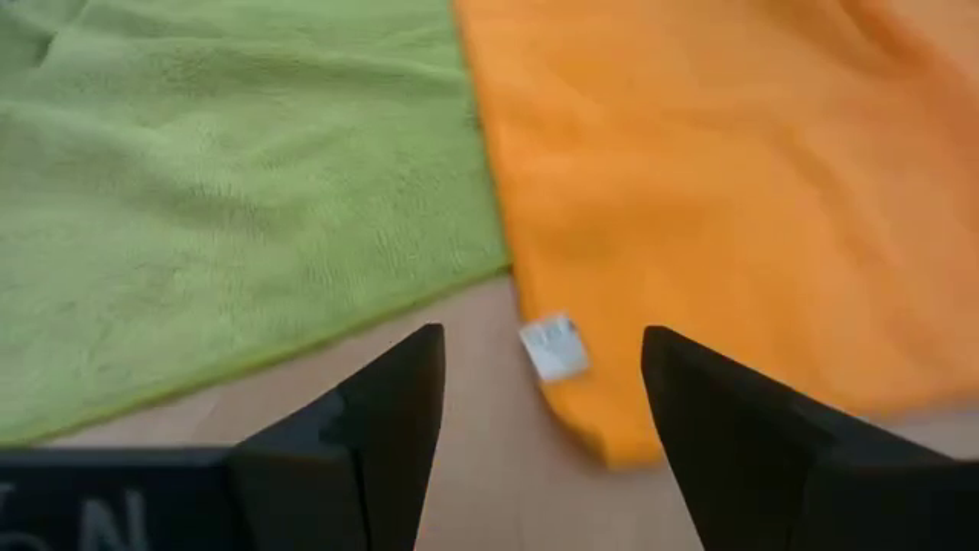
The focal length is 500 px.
Prompt: What's the straight distance from the small white tag @ (548, 335) over to the lime green towel @ (247, 192)?
Response: 13.1 cm

Prompt: Estimate depth: the orange microfiber towel @ (731, 138).
Response: 23.0 cm

Prompt: Is the small white tag more than 0.9 cm wide, edge to edge? Return a boolean.
Response: true

